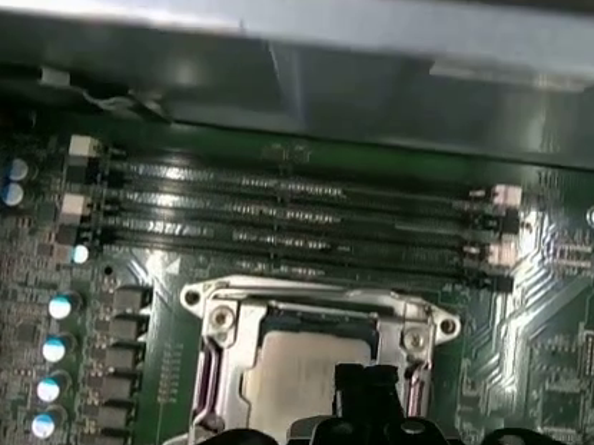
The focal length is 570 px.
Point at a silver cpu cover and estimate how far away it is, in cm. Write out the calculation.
Pixel: (276, 336)
Opposite edges: (199, 360), (431, 360)
Apparent size = 431 - 199 = 232 px
Physical size ≈ 8.3 cm
Depth = focal length · physical size / apparent size = 570 · 8.3 / 232 = 20.4 cm
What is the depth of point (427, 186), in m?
0.21
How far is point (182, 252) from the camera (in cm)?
20.7
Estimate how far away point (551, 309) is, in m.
0.21
